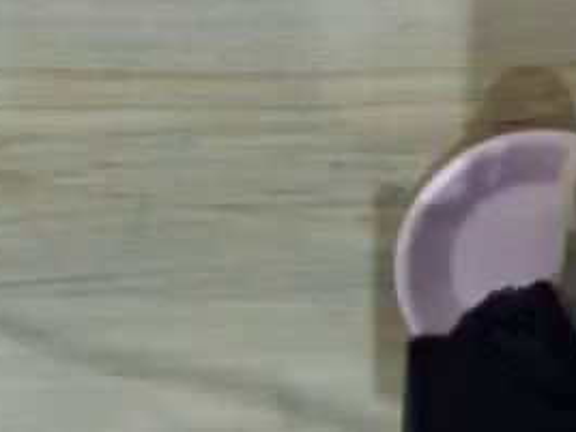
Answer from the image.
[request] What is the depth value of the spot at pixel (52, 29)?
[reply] 21.8 centimetres
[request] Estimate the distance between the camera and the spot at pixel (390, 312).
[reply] 23.4 centimetres
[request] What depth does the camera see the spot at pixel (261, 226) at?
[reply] 22.9 centimetres
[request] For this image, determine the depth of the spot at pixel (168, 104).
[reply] 22.1 centimetres
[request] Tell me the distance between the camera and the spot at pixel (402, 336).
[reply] 23.5 centimetres
